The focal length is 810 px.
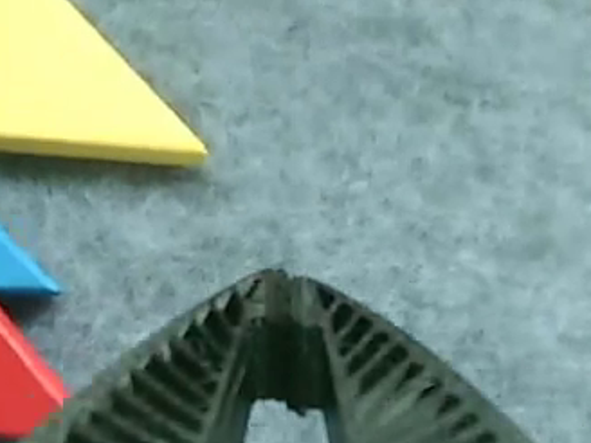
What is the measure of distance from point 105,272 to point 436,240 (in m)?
0.08

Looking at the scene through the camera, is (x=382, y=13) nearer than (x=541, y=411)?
No

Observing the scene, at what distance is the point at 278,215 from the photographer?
0.667 feet

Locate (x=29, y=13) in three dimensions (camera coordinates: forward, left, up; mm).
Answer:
(199, 65, 51)

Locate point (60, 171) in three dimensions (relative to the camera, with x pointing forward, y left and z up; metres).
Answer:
(0.198, 0.056, 0.012)

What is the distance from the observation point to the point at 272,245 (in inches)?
7.90

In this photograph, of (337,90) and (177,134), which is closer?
(177,134)

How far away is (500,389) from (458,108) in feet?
0.25

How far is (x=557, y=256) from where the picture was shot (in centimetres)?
21.2

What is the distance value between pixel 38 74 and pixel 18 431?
8.0 centimetres

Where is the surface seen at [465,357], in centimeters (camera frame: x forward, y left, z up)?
(20.0, -4.2, -3.3)

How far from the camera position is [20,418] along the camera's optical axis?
168 mm

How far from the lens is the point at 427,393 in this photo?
98mm

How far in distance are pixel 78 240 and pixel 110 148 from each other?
22mm

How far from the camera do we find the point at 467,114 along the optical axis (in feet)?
0.73

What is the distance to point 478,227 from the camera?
0.21 meters

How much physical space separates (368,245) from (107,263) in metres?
0.06

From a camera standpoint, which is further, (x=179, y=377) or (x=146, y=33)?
(x=146, y=33)

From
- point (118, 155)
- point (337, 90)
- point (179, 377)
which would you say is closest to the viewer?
point (179, 377)

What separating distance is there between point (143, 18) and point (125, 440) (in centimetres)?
14.5

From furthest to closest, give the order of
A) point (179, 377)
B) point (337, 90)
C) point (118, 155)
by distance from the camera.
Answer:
point (337, 90) → point (118, 155) → point (179, 377)

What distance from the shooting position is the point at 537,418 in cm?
19.8

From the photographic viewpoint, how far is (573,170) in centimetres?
22.2
